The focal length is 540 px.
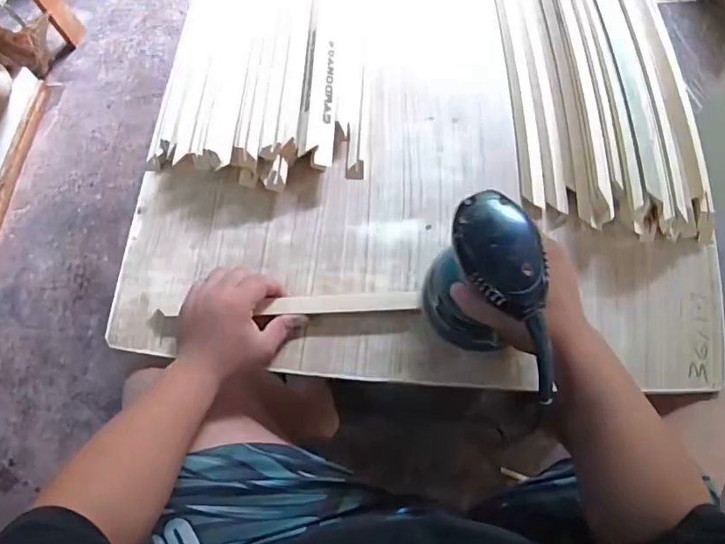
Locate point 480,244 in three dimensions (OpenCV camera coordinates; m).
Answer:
(0.096, -0.021, 0.427)

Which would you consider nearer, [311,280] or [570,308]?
[570,308]

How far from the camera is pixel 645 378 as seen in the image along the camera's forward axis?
529 millimetres

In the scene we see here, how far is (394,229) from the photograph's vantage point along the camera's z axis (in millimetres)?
613

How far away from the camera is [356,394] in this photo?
1.04 metres

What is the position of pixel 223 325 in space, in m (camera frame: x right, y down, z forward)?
(-0.136, 0.054, 0.522)

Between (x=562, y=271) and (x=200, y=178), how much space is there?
0.44 meters

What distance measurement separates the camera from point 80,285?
4.008 feet

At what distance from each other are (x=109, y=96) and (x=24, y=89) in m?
0.27

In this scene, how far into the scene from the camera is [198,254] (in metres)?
0.61

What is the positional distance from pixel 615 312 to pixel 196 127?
54.0 centimetres

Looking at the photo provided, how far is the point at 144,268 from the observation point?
61.4 cm

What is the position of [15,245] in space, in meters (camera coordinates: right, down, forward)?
(-0.965, -0.069, 1.284)

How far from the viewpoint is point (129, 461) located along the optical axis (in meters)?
0.41

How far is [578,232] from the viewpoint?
584mm

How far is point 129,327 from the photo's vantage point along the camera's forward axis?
1.929ft

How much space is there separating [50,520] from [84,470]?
2.30 inches

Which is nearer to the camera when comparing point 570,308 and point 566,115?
point 570,308

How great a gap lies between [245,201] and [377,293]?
0.19 meters

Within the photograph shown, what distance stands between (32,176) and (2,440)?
2.568 ft
